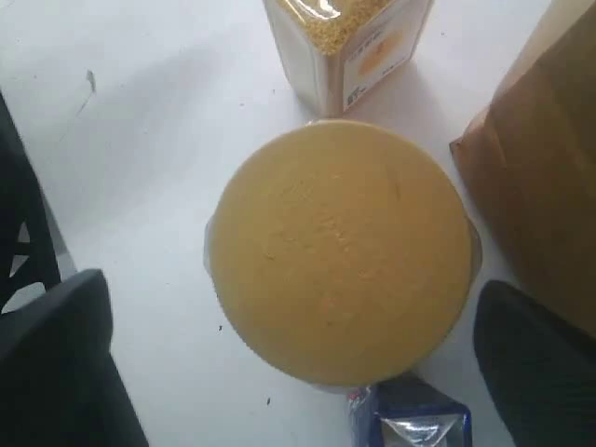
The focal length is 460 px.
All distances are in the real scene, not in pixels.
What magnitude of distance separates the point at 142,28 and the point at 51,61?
7.6 centimetres

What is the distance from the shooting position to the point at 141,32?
0.354 metres

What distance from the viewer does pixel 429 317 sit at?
14.9 cm

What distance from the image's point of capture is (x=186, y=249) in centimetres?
32.4

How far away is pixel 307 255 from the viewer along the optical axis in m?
0.153

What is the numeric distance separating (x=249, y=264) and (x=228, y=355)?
6.93 inches

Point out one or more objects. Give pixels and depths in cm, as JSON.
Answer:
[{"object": "tan-lidded wide jar", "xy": [341, 250], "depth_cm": 15.2}, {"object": "white desk", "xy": [141, 141], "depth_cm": 34.1}, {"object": "yellow-grain bottle", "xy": [348, 42], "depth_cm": 20.9}]

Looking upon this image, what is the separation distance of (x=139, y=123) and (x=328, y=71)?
0.176 meters

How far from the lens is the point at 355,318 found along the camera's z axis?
0.150m

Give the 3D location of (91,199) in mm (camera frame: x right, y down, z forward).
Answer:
(-150, -2, 338)

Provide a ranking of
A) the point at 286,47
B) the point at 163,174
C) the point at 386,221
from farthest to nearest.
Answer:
1. the point at 163,174
2. the point at 286,47
3. the point at 386,221

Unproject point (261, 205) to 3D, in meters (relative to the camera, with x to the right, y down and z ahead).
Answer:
(-0.012, 0.001, 0.157)

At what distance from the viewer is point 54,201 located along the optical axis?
34.1 cm

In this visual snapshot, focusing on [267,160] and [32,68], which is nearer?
[267,160]

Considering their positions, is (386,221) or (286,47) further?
(286,47)

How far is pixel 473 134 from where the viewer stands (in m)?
0.272

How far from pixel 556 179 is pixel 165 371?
0.261 meters

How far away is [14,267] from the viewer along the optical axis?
0.336m
